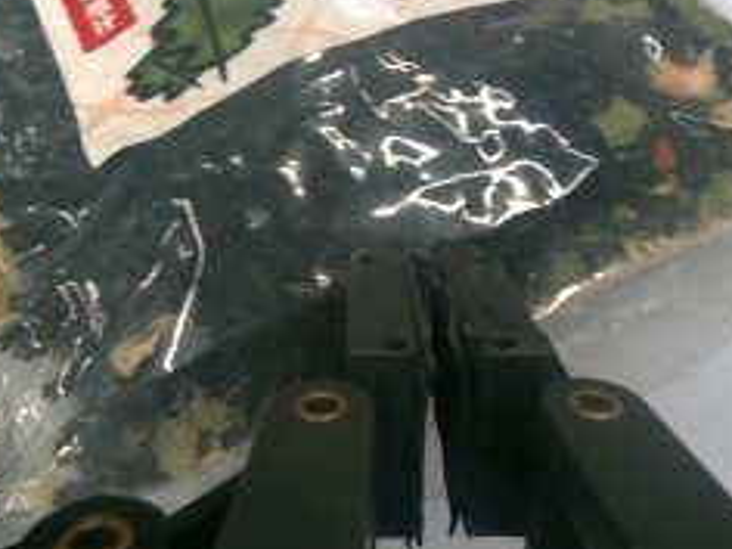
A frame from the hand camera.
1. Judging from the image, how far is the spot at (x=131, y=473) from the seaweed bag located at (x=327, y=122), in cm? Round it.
7
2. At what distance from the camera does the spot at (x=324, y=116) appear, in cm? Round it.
12
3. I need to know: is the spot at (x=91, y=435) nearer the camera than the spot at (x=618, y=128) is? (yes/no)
Yes.
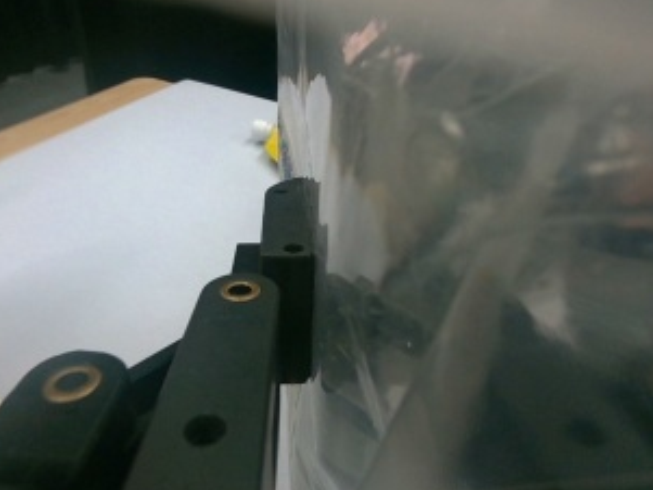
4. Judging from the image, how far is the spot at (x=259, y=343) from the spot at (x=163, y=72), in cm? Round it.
139
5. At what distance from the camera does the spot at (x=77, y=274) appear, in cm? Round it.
32
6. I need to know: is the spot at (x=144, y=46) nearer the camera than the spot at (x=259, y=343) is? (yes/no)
No.
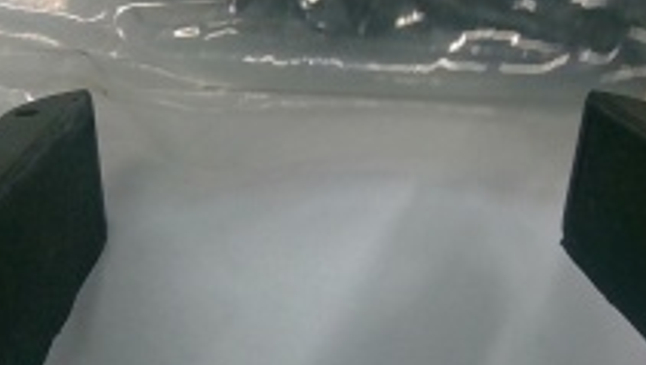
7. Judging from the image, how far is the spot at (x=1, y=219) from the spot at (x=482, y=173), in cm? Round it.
8
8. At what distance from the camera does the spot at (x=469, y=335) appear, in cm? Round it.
11
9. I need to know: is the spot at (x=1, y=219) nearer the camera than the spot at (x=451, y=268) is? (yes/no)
Yes.
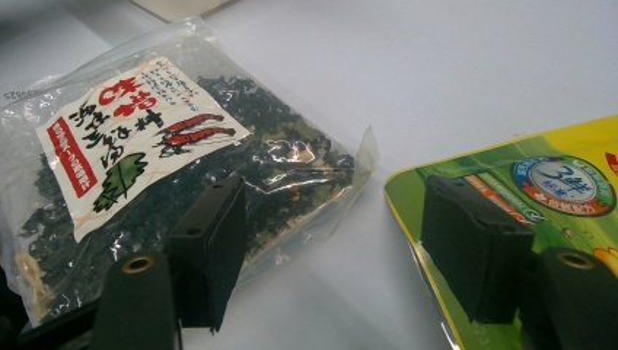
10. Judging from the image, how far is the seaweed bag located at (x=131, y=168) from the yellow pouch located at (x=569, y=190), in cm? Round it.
21
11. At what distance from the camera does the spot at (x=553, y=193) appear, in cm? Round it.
14
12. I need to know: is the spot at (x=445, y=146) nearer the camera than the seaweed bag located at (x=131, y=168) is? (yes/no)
No.
